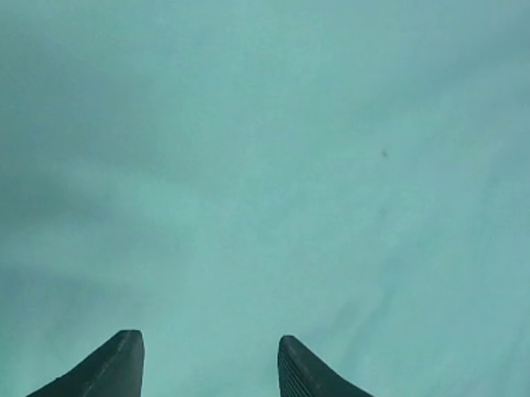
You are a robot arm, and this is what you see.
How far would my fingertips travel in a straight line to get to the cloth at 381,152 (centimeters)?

Approximately 11 cm.

